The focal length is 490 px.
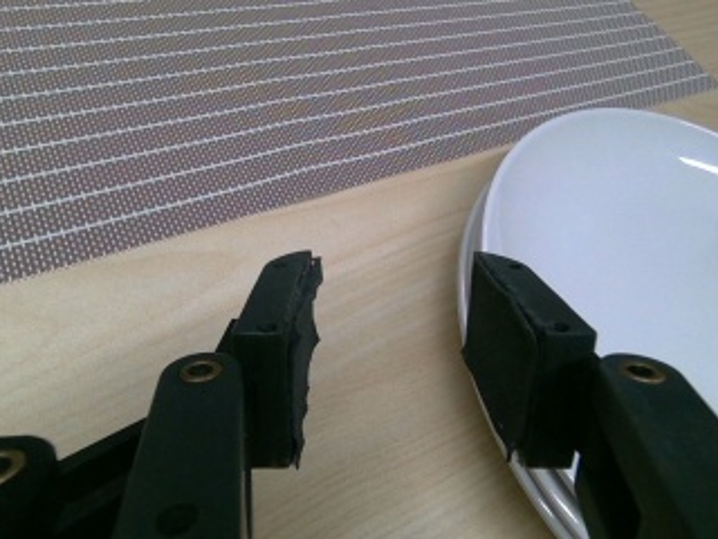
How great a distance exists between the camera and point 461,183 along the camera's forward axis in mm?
212

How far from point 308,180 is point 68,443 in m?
0.12

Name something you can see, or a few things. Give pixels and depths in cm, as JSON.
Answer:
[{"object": "desk", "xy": [102, 337], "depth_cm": 14.3}, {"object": "plates", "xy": [663, 245], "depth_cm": 21.4}]

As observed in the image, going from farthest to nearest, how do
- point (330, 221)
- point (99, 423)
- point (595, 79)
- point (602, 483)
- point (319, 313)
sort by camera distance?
point (595, 79)
point (330, 221)
point (319, 313)
point (99, 423)
point (602, 483)

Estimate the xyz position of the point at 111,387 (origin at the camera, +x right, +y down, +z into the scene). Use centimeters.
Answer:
(-7.1, 3.4, 13.7)

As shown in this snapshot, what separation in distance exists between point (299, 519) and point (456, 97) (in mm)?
199

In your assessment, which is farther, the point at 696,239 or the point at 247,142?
the point at 696,239

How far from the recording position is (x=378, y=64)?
9.39 inches

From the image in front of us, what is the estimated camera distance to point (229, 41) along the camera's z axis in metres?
0.22

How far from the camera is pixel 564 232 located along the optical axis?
0.650ft

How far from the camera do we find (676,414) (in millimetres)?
61

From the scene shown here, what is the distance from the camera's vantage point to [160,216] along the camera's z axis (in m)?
0.17

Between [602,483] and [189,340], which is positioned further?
[189,340]

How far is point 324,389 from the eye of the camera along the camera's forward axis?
152 millimetres

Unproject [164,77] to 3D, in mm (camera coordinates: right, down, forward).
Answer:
(-81, -80, 200)

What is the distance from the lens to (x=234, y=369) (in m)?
0.07

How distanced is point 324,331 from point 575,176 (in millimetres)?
125

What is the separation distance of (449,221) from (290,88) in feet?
0.30
